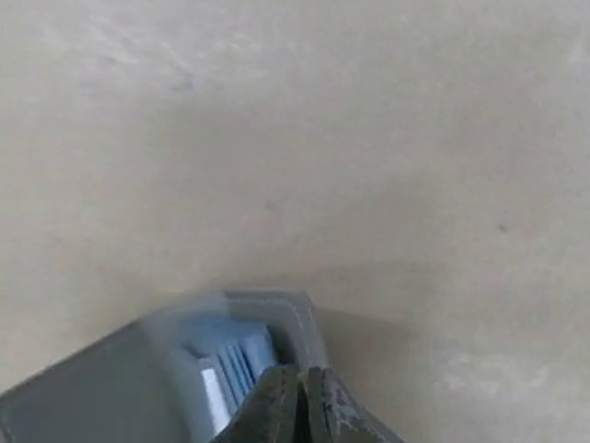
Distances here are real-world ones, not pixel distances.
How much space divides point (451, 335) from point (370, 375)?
0.092ft

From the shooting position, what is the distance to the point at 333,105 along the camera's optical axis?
0.760ft

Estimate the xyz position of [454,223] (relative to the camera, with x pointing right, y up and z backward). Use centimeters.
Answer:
(4.6, -0.1, -22.9)

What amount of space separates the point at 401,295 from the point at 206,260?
6.1 cm

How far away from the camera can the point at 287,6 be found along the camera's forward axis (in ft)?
0.755

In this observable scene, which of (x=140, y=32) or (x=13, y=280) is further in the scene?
(x=13, y=280)

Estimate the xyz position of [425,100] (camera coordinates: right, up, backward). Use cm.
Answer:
(3.7, 3.4, -22.5)

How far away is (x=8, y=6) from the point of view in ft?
0.822

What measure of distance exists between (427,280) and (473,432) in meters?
0.049

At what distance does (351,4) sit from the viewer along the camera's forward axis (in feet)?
0.741

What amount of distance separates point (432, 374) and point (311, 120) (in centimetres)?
8.4

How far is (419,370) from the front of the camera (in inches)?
9.39

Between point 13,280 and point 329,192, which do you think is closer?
point 329,192

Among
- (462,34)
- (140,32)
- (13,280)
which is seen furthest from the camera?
(13,280)

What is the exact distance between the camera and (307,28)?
23.0cm

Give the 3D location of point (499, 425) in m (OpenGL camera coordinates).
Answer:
(0.061, -0.061, -0.236)

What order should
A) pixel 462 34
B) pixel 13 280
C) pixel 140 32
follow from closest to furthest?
pixel 462 34, pixel 140 32, pixel 13 280

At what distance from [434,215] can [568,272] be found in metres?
0.041

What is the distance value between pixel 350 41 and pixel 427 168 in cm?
4.2

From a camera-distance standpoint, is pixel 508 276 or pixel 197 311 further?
pixel 197 311

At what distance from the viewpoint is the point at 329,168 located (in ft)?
0.771

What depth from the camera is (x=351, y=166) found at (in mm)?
233

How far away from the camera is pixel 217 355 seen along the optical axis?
249mm
